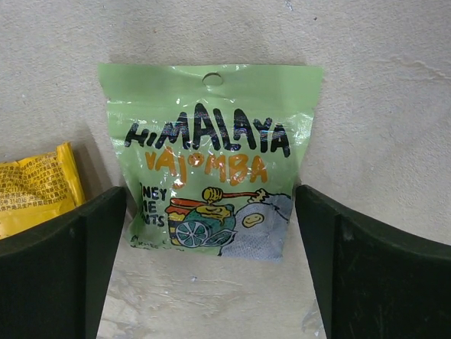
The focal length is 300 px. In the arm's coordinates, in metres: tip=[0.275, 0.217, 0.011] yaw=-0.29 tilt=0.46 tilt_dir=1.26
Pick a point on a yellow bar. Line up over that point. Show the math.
Yellow bar: at (20, 194)
Going straight down, the gripper lands at: (209, 191)
Offset right in the picture ≈ -0.080 m
Offset up in the picture ≈ 0.012 m
Picture right, in the arm's axes = (cos(yaw), sin(yaw)) = (cos(-0.29), sin(-0.29)) = (0.958, -0.286)
Picture up, in the arm's axes = (-sin(yaw), cos(yaw)) = (0.286, 0.958)
Move = offset right · picture right + offset up · picture up = -0.080 · (0.958, -0.286) + 0.012 · (0.286, 0.958) = (-0.073, 0.034) m
New position = tip + move = (0.275, 0.217) + (-0.073, 0.034) = (0.202, 0.251) m
Length of the move = √((-0.073)² + 0.034²) = 0.081 m
Lined up before moving (within 0.02 m)? 0.081 ≥ 0.02, so no
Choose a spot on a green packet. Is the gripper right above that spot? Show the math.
Green packet: at (211, 155)
Going straight down, the gripper lands at: (209, 191)
Offset right in the picture ≈ 0.001 m
Offset up in the picture ≈ 0.027 m
Picture right, in the arm's axes = (cos(yaw), sin(yaw)) = (cos(-0.29), sin(-0.29)) = (0.958, -0.286)
Picture up, in the arm's axes = (-sin(yaw), cos(yaw)) = (0.286, 0.958)
Move = offset right · picture right + offset up · picture up = 0.001 · (0.958, -0.286) + 0.027 · (0.286, 0.958) = (0.009, 0.026) m
New position = tip + move = (0.275, 0.217) + (0.009, 0.026) = (0.284, 0.243) m
Length of the move = √(0.009² + 0.026²) = 0.028 m
Lined up (within 0.02 m)? 0.028 ≥ 0.02, so no
